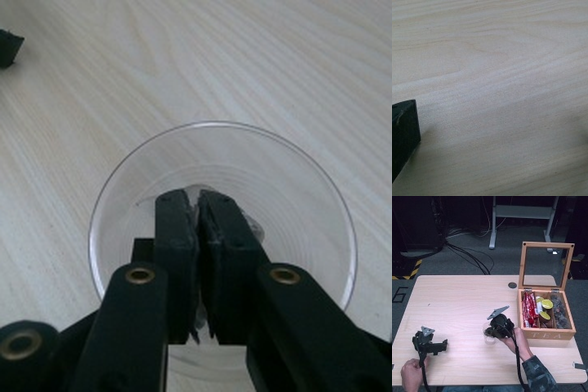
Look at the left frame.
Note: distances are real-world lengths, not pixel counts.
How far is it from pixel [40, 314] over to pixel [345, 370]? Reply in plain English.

16.2 cm or so.

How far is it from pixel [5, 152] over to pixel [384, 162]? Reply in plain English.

22.1 cm or so.

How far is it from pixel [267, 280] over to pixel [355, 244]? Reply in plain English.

13.7 cm or so.

